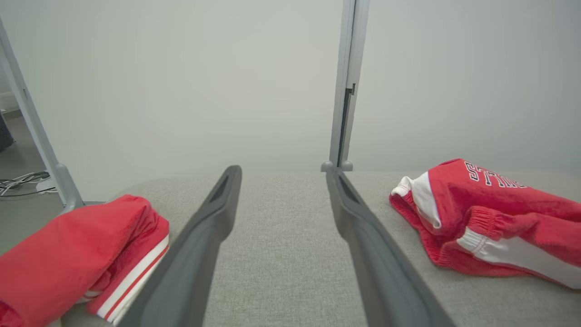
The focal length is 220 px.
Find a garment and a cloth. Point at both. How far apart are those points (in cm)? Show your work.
Garment: pixel (499, 228), depth ≈ 19.0 cm
Cloth: pixel (85, 261), depth ≈ 19.2 cm
Offset in the image plane ≈ 37.4 cm
Depth offset = 19.2 - 19.0 = 0.2 cm
Straight-line distance = √(offset in the image plane² + depth offset²) = √(37.4² + 0.2²) = 37.4 cm
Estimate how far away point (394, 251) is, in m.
0.064
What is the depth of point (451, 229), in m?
0.235
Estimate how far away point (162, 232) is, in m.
0.266
